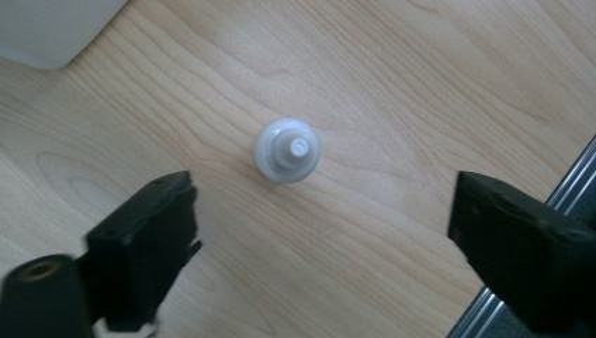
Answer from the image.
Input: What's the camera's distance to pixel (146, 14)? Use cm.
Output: 17.5 centimetres
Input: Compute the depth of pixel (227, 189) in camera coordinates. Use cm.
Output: 18.5 centimetres
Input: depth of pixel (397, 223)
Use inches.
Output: 8.0 inches
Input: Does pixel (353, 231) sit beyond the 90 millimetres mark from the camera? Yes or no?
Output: yes
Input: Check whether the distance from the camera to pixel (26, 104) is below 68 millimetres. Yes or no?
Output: no
